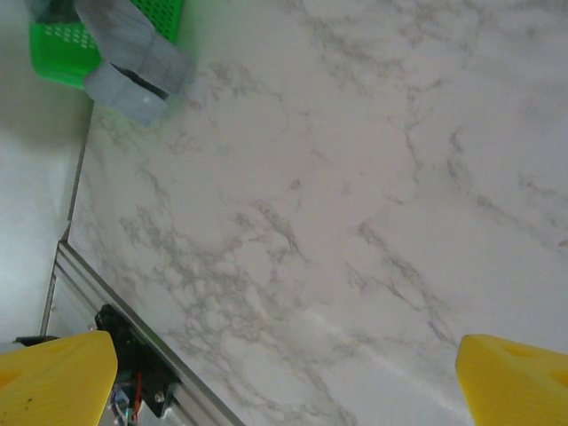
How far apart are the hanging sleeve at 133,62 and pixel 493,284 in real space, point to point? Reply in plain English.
In the real scene, the hanging sleeve at 133,62 and pixel 493,284 are separated by 417 millimeters, point to point.

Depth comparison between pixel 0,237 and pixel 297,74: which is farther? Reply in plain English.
Checking pixel 0,237 against pixel 297,74, the farther from the camera turns out to be pixel 0,237.

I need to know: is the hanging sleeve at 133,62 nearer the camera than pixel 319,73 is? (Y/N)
N.

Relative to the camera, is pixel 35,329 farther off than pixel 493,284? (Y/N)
Y.

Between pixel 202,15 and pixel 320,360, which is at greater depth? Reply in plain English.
Ranking pixel 202,15 and pixel 320,360 by depth, the farther comes out as pixel 202,15.

